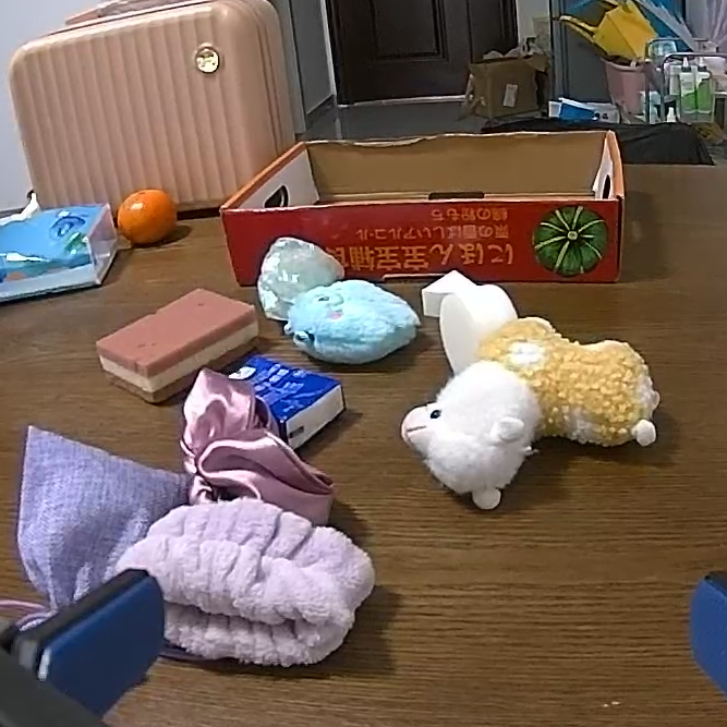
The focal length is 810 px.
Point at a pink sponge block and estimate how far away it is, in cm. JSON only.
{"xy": [153, 354], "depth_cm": 52.6}
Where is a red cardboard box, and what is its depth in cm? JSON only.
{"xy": [516, 207], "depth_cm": 61.3}
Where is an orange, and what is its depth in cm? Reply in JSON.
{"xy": [146, 217], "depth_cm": 80.0}
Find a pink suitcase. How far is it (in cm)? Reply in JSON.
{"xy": [165, 84], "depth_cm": 79.8}
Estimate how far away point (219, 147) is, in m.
0.831
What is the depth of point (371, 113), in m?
4.781
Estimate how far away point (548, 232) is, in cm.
62.0
